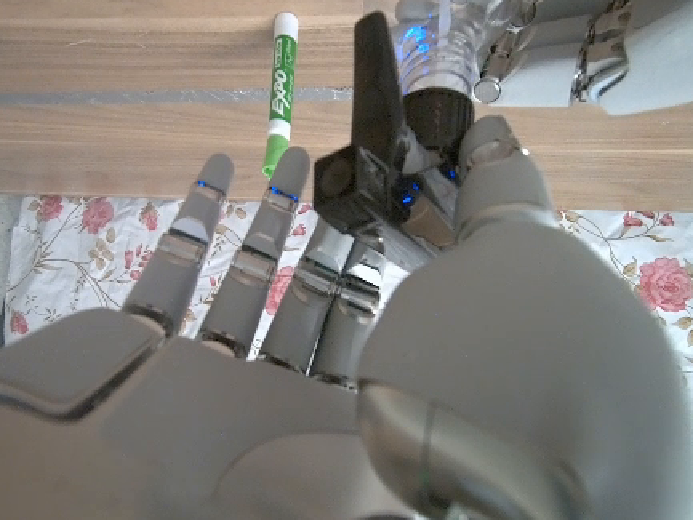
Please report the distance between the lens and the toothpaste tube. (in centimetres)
There isn't a toothpaste tube in this view.

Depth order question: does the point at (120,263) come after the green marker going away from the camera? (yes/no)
yes

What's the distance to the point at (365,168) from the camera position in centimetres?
roughly 9.4 centimeters

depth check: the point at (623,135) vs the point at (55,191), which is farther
the point at (55,191)

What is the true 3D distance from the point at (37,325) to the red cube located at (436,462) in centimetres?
There isn't a red cube in this view.

